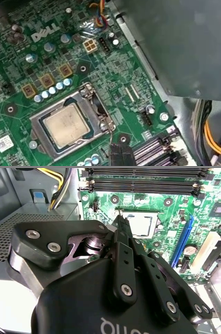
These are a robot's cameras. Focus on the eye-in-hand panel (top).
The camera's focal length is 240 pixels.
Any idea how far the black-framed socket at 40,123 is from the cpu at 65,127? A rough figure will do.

Best guess: 23 mm.

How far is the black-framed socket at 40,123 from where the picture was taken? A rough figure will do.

Depth: 220 mm.

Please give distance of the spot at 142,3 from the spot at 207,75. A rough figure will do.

They're about 71 mm apart.

